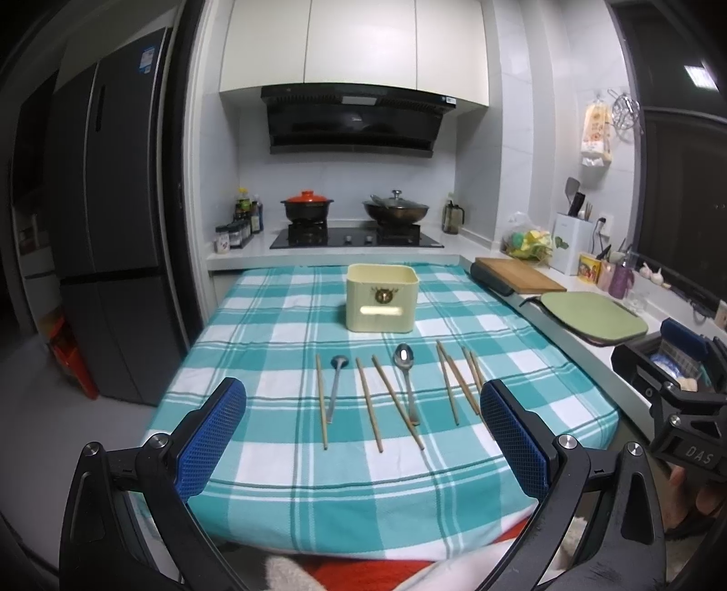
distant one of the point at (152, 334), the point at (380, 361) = the point at (152, 334)
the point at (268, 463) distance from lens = 32 cm
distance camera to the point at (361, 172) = 147 cm
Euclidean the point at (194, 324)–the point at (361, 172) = 117 cm
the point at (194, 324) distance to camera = 101 cm
